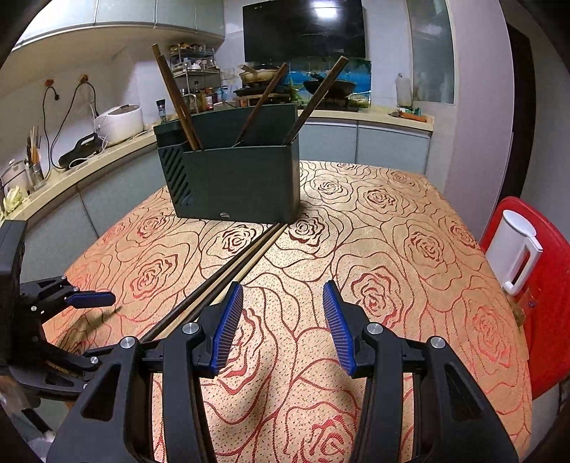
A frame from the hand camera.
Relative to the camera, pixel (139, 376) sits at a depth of 5.3 cm.
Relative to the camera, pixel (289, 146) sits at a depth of 24.9 cm.
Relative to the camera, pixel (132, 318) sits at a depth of 18.2 cm.
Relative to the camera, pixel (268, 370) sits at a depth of 14.7 cm.
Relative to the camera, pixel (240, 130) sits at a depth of 28.1 cm.
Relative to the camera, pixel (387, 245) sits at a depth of 26.1 cm.
